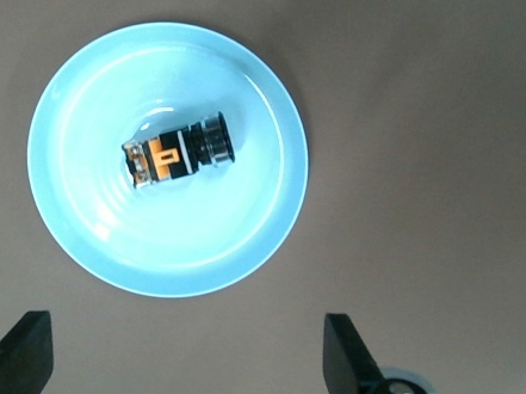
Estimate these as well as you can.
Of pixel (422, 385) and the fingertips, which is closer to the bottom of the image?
pixel (422, 385)
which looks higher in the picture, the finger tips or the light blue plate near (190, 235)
the light blue plate near (190, 235)
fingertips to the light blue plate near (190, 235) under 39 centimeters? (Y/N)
Y
